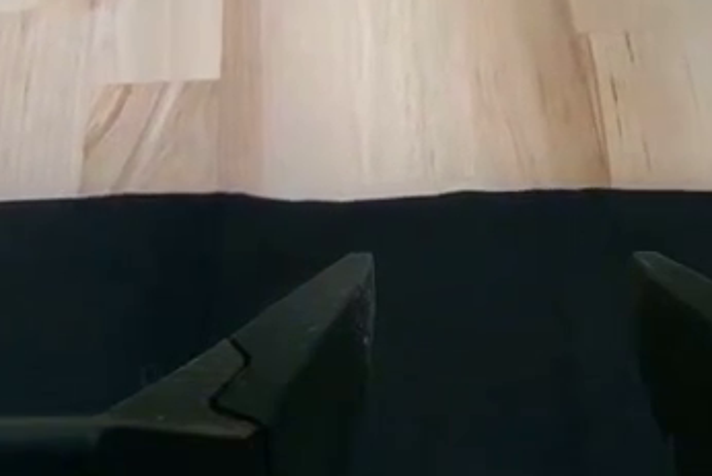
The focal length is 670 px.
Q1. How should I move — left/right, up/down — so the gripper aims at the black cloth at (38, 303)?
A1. left by 129 millimeters, down by 49 millimeters

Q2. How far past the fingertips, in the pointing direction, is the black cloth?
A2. about 69 millimeters

